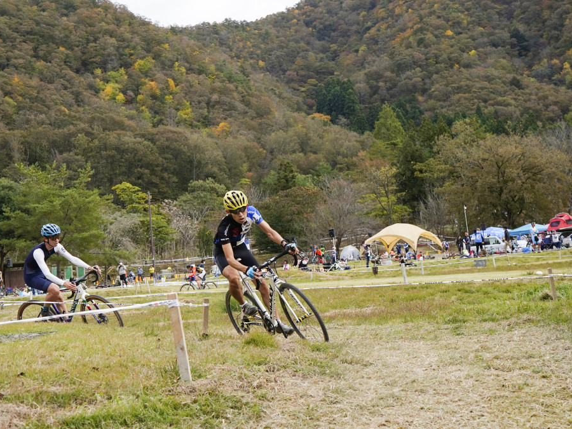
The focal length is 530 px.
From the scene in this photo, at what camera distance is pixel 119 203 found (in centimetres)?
7535

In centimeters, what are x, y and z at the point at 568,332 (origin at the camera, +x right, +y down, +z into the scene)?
(363, 152, 712)

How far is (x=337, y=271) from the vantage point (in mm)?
31228

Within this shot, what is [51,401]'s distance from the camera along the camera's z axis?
4.15 m

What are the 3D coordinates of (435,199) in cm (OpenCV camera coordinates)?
(1813, -178, 6638)

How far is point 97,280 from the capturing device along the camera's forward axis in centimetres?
977

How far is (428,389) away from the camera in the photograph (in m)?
4.99

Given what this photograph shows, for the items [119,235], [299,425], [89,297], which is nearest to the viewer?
[299,425]

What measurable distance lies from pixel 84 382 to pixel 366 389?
257 cm

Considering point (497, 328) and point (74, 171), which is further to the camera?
point (74, 171)

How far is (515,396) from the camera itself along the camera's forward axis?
4647mm

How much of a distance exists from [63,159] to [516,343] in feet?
255

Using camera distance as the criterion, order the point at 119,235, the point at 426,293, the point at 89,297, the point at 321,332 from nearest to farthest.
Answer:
the point at 321,332 < the point at 89,297 < the point at 426,293 < the point at 119,235

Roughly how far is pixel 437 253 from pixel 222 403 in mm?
46951

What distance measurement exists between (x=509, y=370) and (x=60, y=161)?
78635mm

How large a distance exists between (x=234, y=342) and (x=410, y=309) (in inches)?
191

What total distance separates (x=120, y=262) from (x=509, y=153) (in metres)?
34.2

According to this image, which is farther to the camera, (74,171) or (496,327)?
(74,171)

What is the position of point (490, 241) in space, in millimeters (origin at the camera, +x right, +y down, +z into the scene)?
(17118, 2301, 45990)

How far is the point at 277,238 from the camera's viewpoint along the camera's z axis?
757 cm

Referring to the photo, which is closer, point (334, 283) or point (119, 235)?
point (334, 283)

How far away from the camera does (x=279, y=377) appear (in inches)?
213

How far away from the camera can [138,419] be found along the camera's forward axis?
4021 mm
